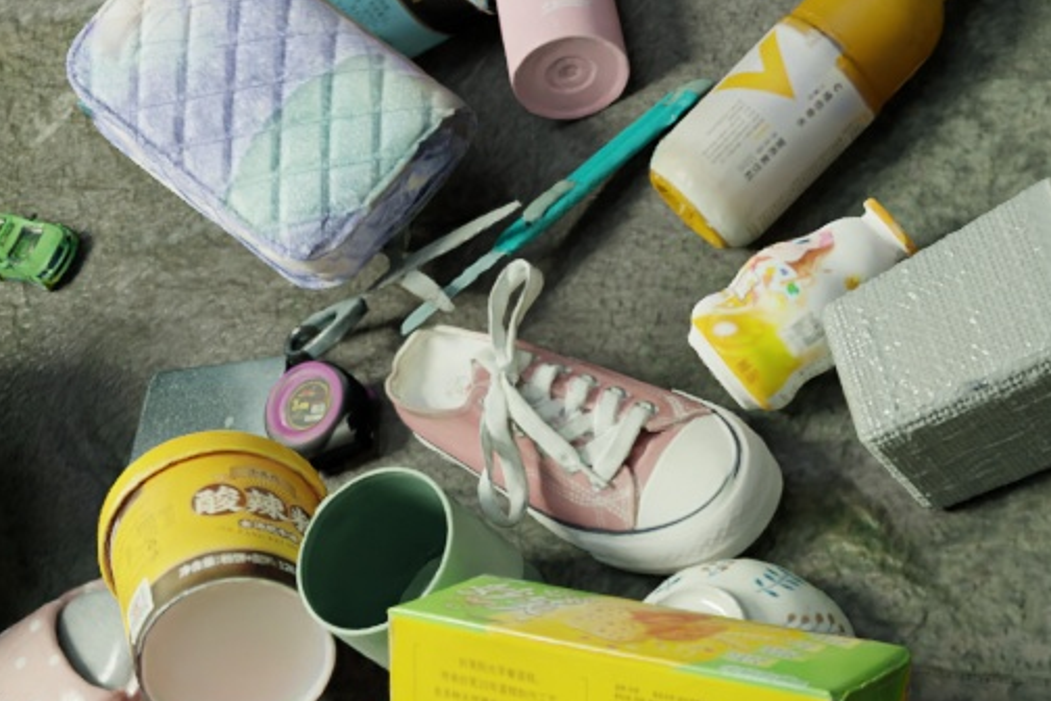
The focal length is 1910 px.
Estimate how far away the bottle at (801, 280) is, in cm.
89.0
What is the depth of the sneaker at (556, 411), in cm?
91.6
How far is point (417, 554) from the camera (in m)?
0.856
